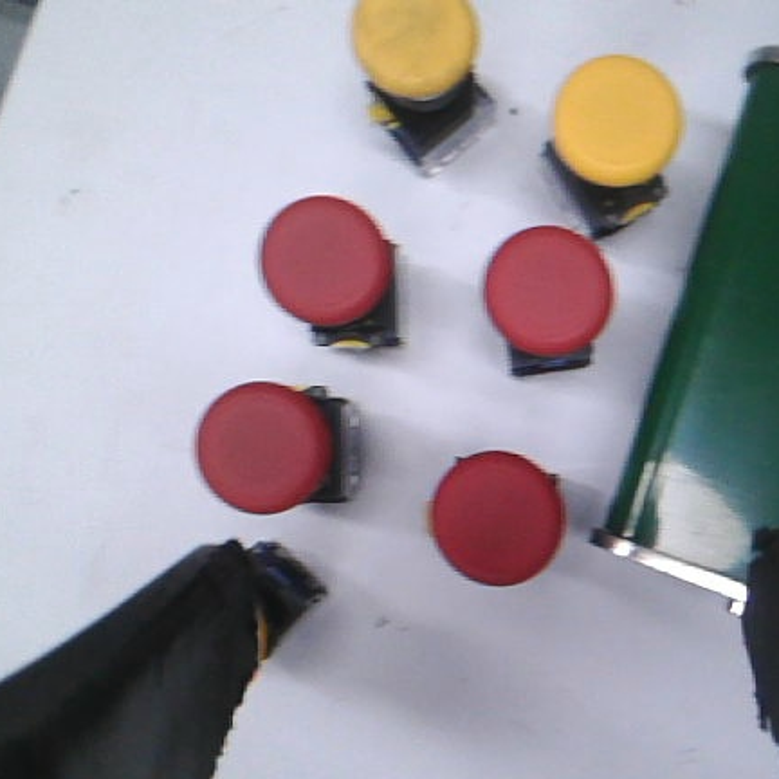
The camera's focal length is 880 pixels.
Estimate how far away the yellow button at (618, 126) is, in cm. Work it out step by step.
True size ≈ 3.8 cm
Opposite edges: (618, 56), (618, 186)
Apparent size = 186 − 56 = 130 px
Distance from the camera = focal length × true size ÷ apparent size = 880 × 3.8 ÷ 130 = 25.7 cm
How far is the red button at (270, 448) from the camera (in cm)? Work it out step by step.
True size ≈ 3.8 cm
Opposite edges: (197, 448), (332, 448)
Apparent size = 332 − 197 = 135 px
Distance from the camera = focal length × true size ÷ apparent size = 880 × 3.8 ÷ 135 = 24.8 cm
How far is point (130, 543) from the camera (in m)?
0.327
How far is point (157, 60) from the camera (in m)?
0.341
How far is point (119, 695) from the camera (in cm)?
8.0
